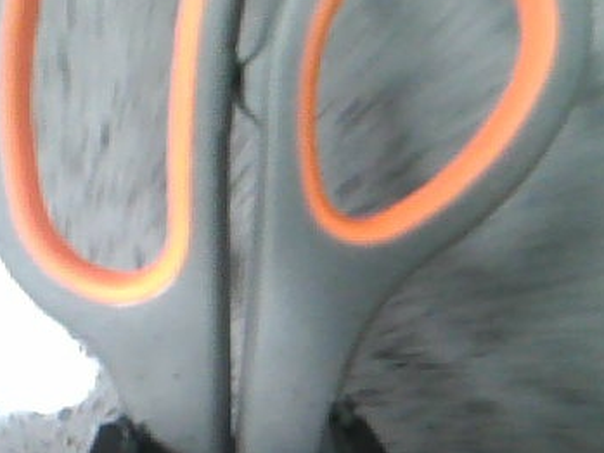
Find the depth of point (x=12, y=379). Use centimetres.
16.8 cm or so.
Please determine how far apart point (x=528, y=201) and point (x=127, y=427) are. Use centimetres.
Straight line: 10.2 cm.
Estimate depth: point (x=528, y=201). Use centimetres.
Around 17.9 cm.
Which is more close to camera, point (x=206, y=59) or point (x=571, y=121)?
Looks like point (x=206, y=59).
At what distance from the camera does point (x=492, y=178) appear (centimetres)?
The depth is 12.3 cm.
Judge whether point (x=488, y=426) lies more than 10 cm away from the camera.
Yes
